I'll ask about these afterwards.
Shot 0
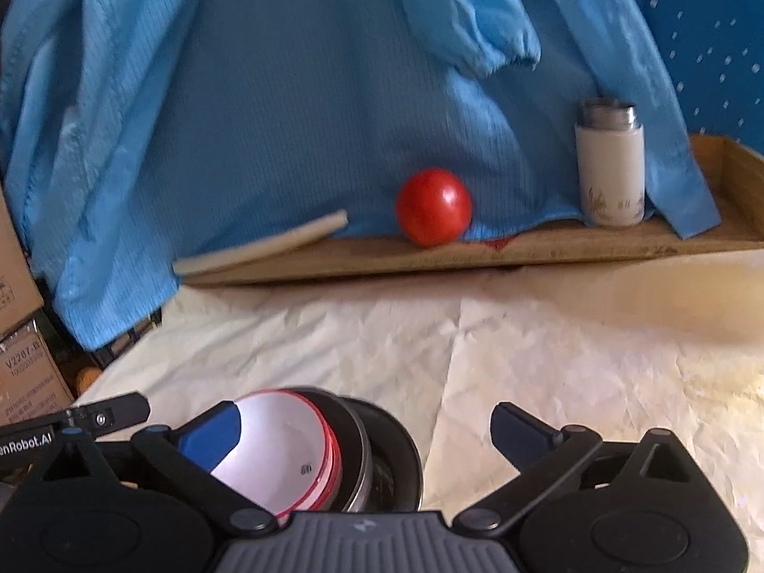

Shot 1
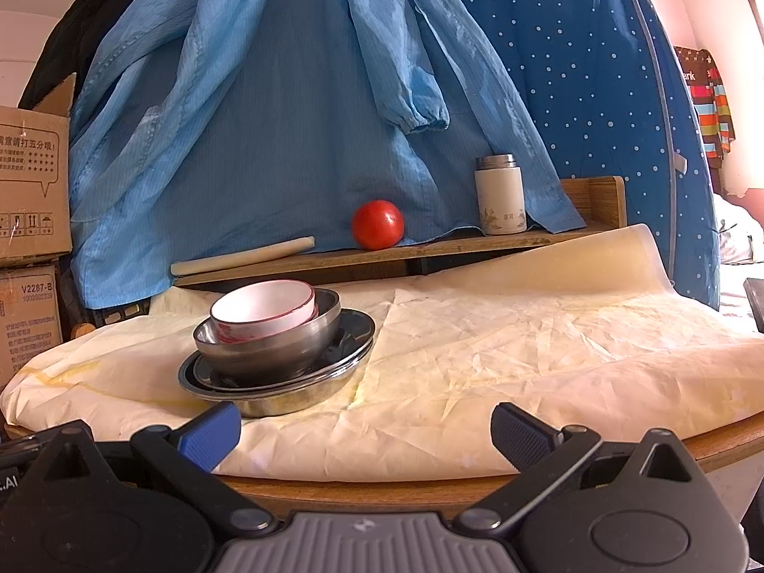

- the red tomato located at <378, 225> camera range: 514 mm.
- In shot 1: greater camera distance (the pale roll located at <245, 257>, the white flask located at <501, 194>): The pale roll.
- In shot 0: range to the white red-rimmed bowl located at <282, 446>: 214 mm.
